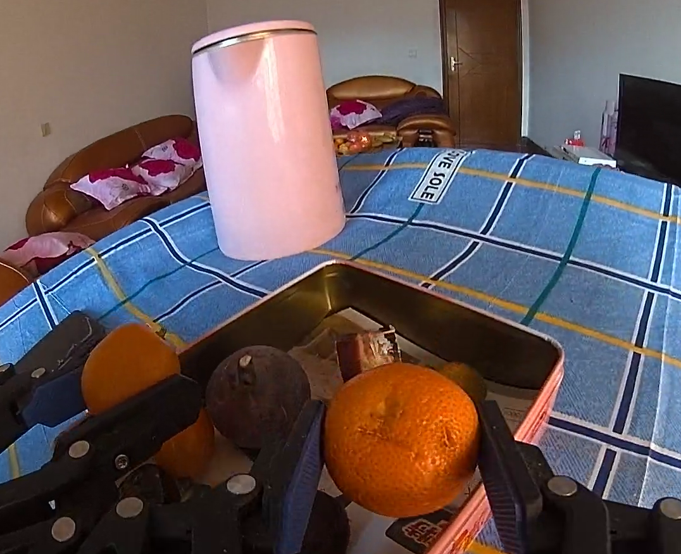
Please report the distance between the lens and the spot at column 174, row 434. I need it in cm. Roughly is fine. About 11 cm.
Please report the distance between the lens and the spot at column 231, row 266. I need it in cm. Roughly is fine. About 36 cm.
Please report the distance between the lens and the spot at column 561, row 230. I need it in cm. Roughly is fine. About 29 cm.
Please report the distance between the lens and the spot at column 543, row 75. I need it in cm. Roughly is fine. About 303 cm.
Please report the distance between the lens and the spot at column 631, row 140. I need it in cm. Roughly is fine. About 143 cm.
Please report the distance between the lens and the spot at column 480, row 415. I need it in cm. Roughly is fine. About 10 cm.
